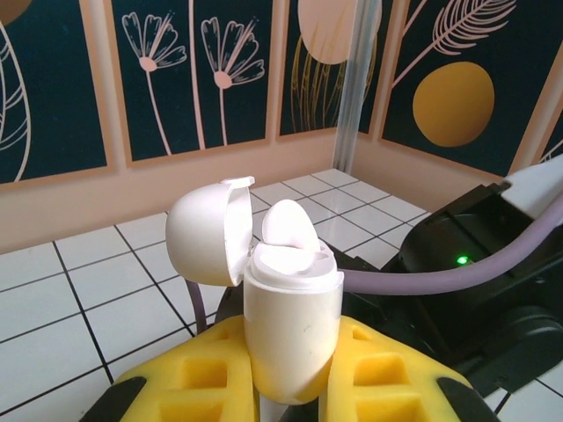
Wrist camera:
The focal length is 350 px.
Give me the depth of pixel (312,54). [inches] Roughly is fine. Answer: 32
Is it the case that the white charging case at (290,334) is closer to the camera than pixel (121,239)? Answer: Yes
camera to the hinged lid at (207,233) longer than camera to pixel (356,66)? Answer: No
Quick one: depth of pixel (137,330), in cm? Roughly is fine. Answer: 44
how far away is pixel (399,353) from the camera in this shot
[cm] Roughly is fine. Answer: 7
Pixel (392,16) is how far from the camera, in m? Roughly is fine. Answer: 0.80
